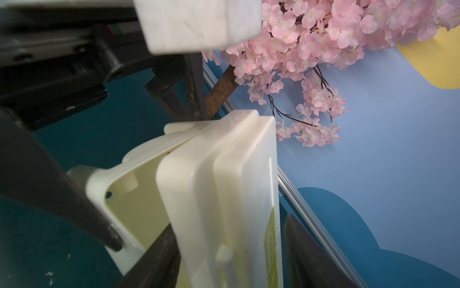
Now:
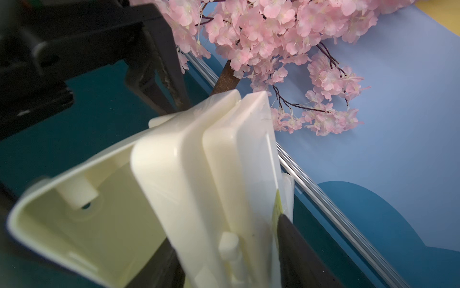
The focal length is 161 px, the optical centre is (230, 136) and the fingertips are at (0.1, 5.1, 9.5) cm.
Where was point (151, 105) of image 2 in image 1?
[168, 111]
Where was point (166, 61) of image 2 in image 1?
[195, 80]
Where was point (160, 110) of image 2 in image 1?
[176, 117]
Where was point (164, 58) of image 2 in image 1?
[195, 78]
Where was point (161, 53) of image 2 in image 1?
[193, 74]
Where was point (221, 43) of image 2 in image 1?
[229, 52]
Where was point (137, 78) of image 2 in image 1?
[162, 87]
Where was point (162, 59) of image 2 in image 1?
[193, 79]
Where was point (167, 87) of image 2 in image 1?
[190, 100]
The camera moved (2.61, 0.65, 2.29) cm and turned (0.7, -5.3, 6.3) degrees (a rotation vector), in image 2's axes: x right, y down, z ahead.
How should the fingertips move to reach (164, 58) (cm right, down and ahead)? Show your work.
Same point in image 1: (195, 78)
Lens distortion: small
Corrected for the turn = (195, 78) rotated by (-0.7, 5.3, -6.3) degrees = (205, 84)
Parallax in x = 205 - 164 = 41 px
Pixels from centre = 205 - 230 = -25 px
Depth = (focal length · move right - pixels from centre · move ahead) / parallax = (161 · 2.61 - (-25) · 2.29) / 41 = (420.21 - (-57.25)) / 41 = 477.46 / 41 = 11.6 cm
Right of the camera ≈ -4.7 cm
Down from the camera ≈ -5.2 cm
Offset = (right, down, depth) - fingertips = (-4.7, -5.2, 11.6) - (0.1, 5.1, 9.5) = (-4.8, -10.3, 2.1) cm
Between the fingers? no
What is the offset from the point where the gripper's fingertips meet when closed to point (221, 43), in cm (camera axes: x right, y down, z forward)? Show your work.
Same point in image 1: (229, 52)
Lens distortion: small, but non-square pixels can throw off triangulation
Estimated depth ≈ 26.6 cm
Right of the camera ≈ -1.5 cm
Down from the camera ≈ -14.2 cm
Offset = (right, down, depth) - fingertips = (-1.5, -14.2, 26.6) - (0.1, 5.1, 9.5) = (-1.6, -19.3, 17.1) cm
Between the fingers? no
